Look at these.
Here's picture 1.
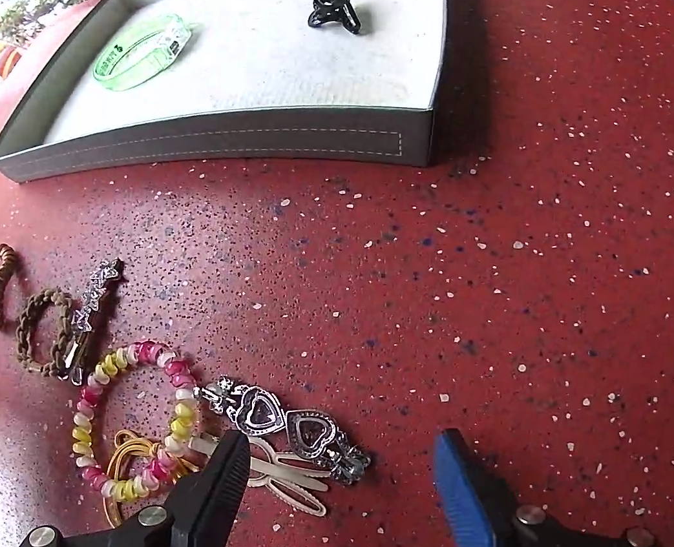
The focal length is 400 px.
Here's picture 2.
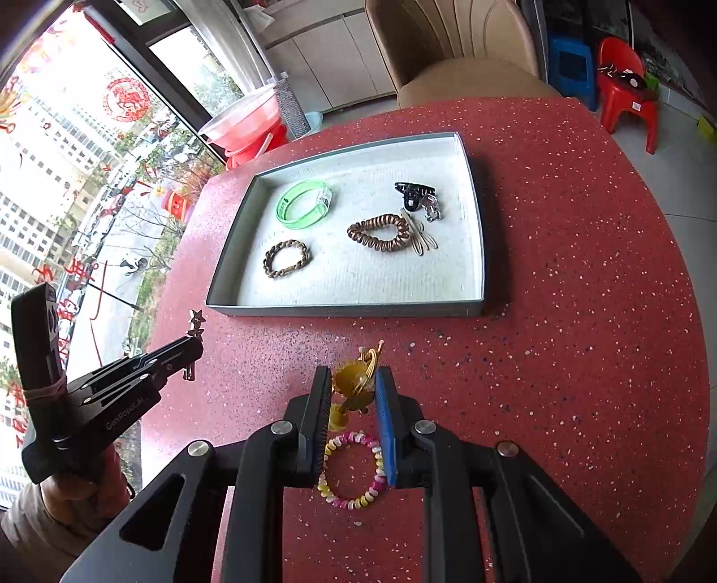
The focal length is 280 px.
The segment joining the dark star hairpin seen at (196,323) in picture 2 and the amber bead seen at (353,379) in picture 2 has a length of 7.0 inches.
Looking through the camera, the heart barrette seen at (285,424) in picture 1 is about 5.2 inches away.
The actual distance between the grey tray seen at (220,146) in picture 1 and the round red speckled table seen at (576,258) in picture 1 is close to 6.5 inches.
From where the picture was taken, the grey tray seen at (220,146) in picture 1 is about 6.9 inches away.
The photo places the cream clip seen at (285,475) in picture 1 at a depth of 5.0 inches.
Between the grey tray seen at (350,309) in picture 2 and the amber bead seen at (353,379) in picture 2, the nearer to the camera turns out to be the amber bead.
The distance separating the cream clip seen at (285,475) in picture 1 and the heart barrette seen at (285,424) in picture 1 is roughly 0.8 inches.
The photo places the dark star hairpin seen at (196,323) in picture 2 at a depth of 9.0 inches.
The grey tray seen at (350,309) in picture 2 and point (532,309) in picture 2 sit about 6.4 inches from each other.
